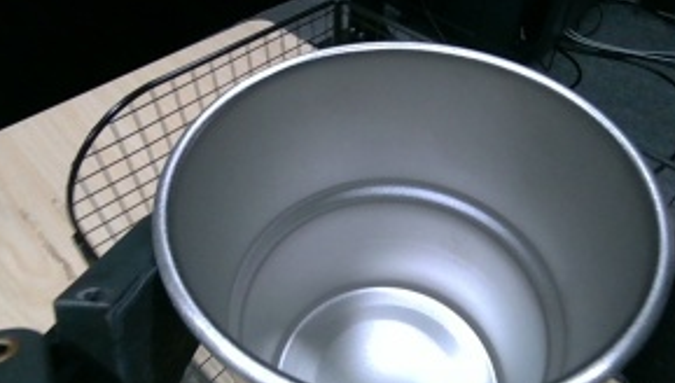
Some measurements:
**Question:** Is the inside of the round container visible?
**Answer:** Yes, you can see down into it.

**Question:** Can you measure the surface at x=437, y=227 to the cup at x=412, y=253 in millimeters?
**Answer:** Roughly 10 mm.

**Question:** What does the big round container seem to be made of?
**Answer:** Shiny metal, perhaps steel

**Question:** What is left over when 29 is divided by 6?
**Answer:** A remainder of 5

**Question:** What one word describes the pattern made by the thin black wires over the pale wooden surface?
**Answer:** Grid

